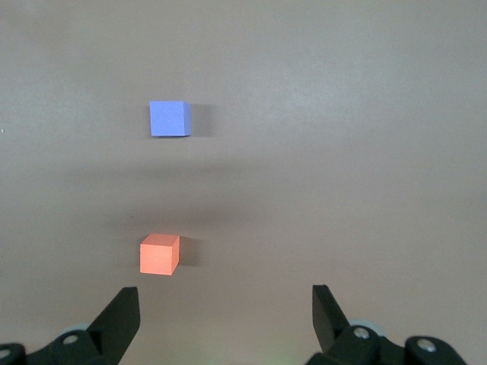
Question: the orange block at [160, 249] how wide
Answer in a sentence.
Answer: I'd put it at 7.3 cm.

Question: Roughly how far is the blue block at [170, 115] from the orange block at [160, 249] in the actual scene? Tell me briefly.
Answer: approx 25.1 cm

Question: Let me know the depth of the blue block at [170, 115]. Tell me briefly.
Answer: 51.2 cm from the camera.

